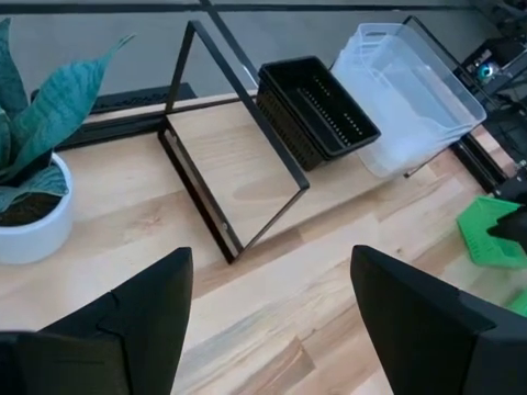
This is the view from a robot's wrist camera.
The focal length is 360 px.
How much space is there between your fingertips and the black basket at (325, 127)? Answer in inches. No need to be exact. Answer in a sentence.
That's about 16 in.

